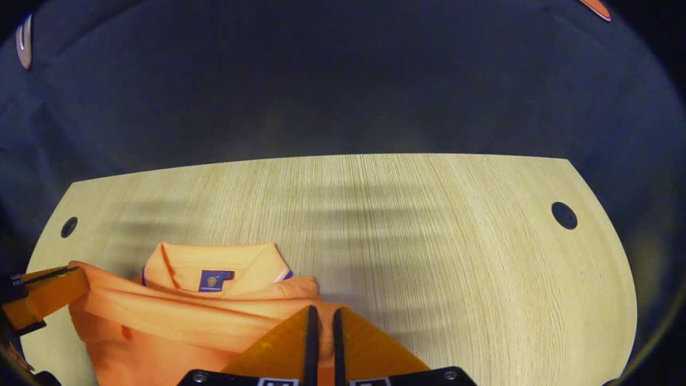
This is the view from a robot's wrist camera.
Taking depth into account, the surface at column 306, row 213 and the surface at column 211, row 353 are 20 cm apart.
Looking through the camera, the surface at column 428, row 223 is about 28 cm away.
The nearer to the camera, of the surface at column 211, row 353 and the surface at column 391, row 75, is the surface at column 211, row 353.
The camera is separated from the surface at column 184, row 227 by 28 cm.
